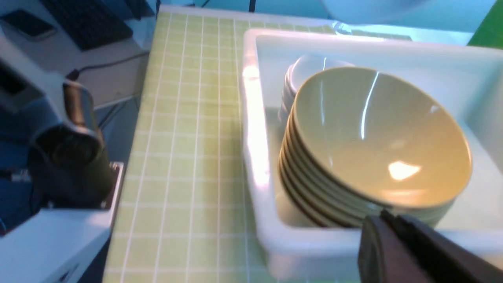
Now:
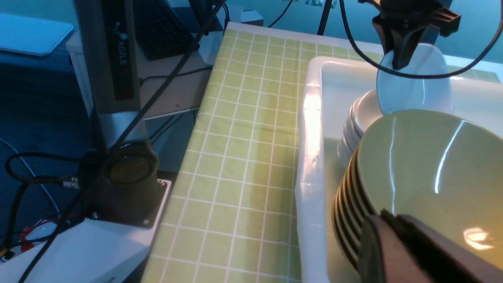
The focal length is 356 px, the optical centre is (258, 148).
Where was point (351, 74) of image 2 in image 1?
[283, 43]
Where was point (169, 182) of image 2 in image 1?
[121, 164]
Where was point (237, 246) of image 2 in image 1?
[196, 214]
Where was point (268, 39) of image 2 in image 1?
[202, 19]
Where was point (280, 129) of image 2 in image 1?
[224, 103]
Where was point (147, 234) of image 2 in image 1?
[106, 215]
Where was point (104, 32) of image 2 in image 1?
moved
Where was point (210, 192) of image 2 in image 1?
[164, 169]
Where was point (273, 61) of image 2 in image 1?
[209, 39]
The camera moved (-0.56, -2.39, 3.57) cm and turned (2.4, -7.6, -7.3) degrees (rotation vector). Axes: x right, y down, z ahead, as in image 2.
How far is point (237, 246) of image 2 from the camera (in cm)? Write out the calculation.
Match in image 1: (196, 214)
Lens distortion: small
With the camera's turn undone = (196, 214) rotated by (-2.4, 7.6, 7.3) degrees = (235, 223)
Disparity in y = 223 - 246 = -23 px
Pixels from centre = 223 - 148 = 75 px
Depth = (focal length * move down - pixels from centre * move ahead) / disparity = (356 * (-2.39) - 75 * 3.57) / (-23) = (-850.84 - 267.75) / (-23) = -1118.59 / (-23) = 48.6 cm
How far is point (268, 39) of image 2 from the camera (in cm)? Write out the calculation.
Match in image 1: (202, 19)
Lens distortion: small
With the camera's turn undone = (202, 19) rotated by (-2.4, 7.6, 7.3) degrees = (265, 34)
Disparity in y = 34 - 39 = -5 px, too small to triangulate
Estimated depth: about 86.7 cm
